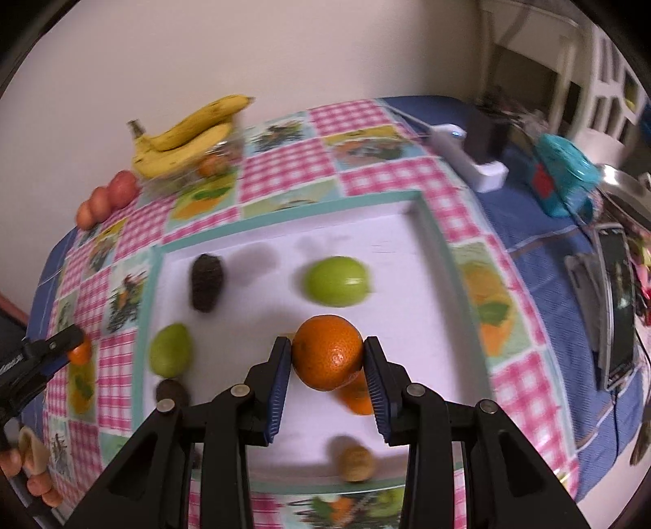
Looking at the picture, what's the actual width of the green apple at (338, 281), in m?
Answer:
About 0.050 metres, judging by the image.
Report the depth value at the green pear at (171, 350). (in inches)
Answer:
Looks like 6.8 inches.
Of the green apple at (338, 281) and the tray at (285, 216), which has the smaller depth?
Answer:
The green apple is closer.
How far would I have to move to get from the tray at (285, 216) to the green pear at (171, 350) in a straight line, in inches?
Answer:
approx 6.3 inches
